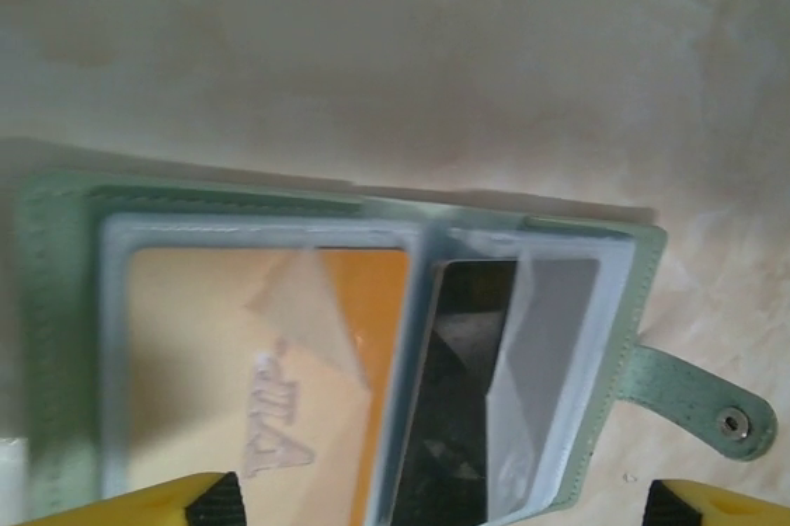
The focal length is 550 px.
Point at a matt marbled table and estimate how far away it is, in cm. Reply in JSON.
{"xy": [561, 73], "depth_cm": 13.2}
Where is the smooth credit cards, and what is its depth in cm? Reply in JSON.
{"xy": [183, 382], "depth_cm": 10.1}
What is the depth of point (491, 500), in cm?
16.8
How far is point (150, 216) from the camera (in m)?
0.09
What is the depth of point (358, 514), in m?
0.14
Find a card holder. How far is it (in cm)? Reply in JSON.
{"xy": [56, 354], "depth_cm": 9.6}
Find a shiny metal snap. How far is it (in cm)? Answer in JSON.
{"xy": [730, 425], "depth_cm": 17.0}
